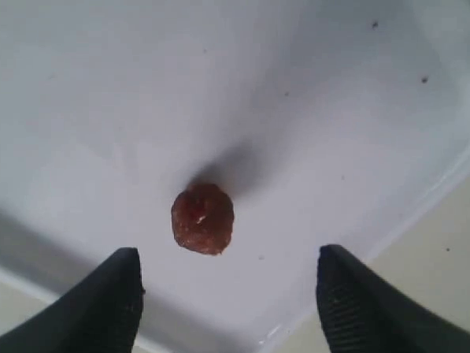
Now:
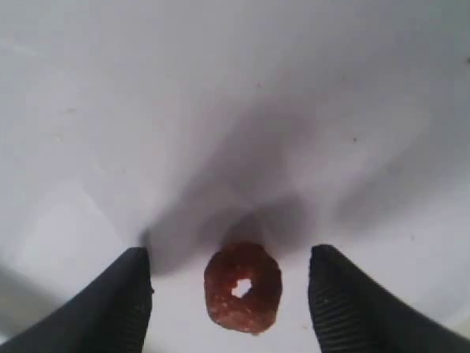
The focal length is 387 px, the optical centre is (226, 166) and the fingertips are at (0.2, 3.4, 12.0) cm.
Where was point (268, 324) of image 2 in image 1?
[223, 245]
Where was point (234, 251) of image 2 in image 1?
[194, 189]
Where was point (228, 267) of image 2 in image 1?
[190, 202]
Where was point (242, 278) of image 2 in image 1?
[200, 209]
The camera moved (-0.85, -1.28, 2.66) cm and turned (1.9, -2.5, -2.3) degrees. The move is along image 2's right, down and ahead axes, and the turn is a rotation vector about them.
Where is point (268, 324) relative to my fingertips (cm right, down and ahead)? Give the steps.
Same point in image 1: (223, 245)
Lens distortion: small
Without the rotation = (223, 245) rotated by (-1.9, 2.5, 2.3) degrees = (236, 259)
Disparity in y = 259 - 324 = -65 px
Pixels from centre = 259 - 166 = 93 px
Depth = (focal length · move down - pixels from centre · move ahead) / disparity = (387 · (-1.28) - 93 · 2.66) / (-65) = (-495.36 - 247.38) / (-65) = -742.74 / (-65) = 11.4 cm
Right of the camera = (x - centre x) · depth / focal length = (268 - 226) · 11.4 / 387 = 1.2 cm
Down from the camera = (y - centre y) · depth / focal length = (324 - 166) · 11.4 / 387 = 4.7 cm
From the fingertips = (right, down, depth) - fingertips = (1.2, 4.7, 11.4) - (0.2, 3.4, 12.0) = (1.0, 1.3, -0.6) cm
Between the fingers? yes
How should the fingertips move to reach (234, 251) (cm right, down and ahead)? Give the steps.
Same point in image 1: (194, 189)
Lens distortion: small
Without the rotation = (194, 189) rotated by (-1.9, 2.5, 2.3) degrees = (210, 201)
Disparity in y = 201 - 251 = -50 px
Pixels from centre = 201 - 166 = 35 px
Depth = (focal length · move down - pixels from centre · move ahead) / disparity = (387 · (-1.28) - 35 · 2.66) / (-50) = (-495.36 - 93.1) / (-50) = -588.46 / (-50) = 11.8 cm
Right of the camera = (x - centre x) · depth / focal length = (234 - 226) · 11.8 / 387 = 0.2 cm
Down from the camera = (y - centre y) · depth / focal length = (251 - 166) · 11.8 / 387 = 2.6 cm
From the fingertips = (right, down, depth) - fingertips = (0.2, 2.6, 11.8) - (0.2, 3.4, 12.0) = (0.0, -0.8, -0.2) cm
Between the fingers? yes
